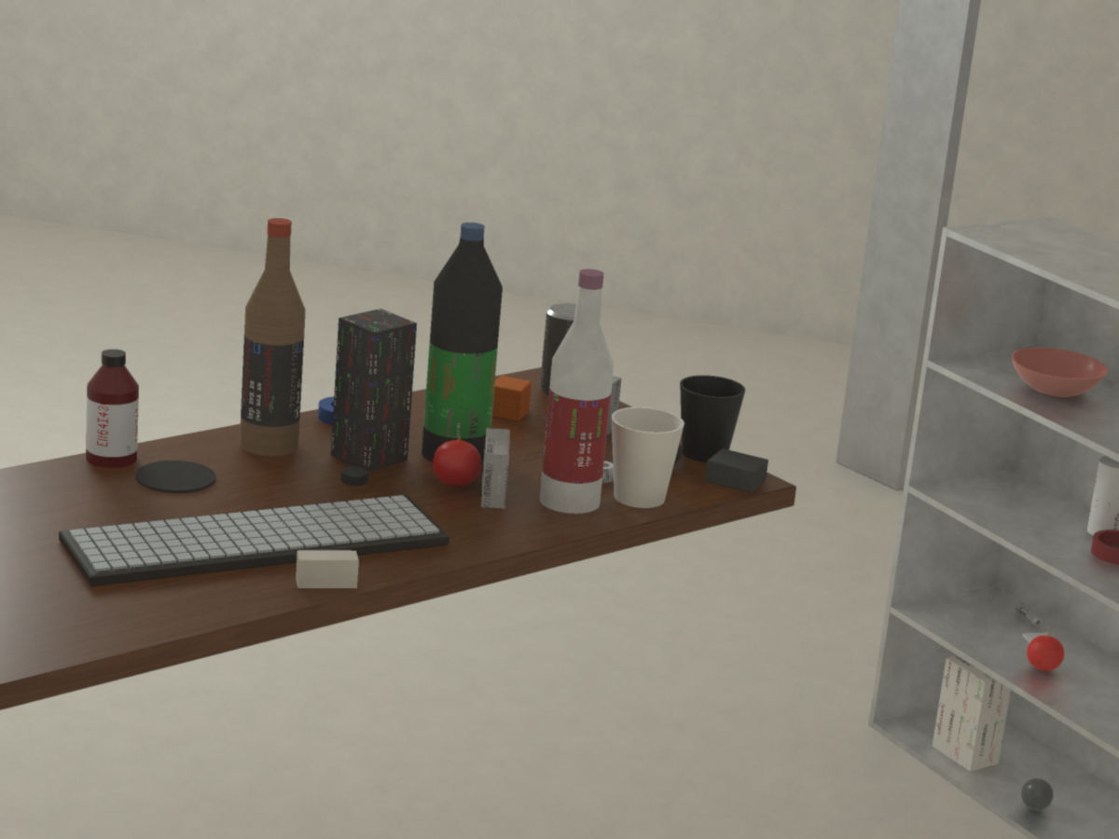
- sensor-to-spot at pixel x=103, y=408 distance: 2.9m
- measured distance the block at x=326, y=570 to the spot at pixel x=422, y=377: 3.1m
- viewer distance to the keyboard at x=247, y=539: 2.7m
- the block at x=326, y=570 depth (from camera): 2.6m
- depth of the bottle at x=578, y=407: 2.9m
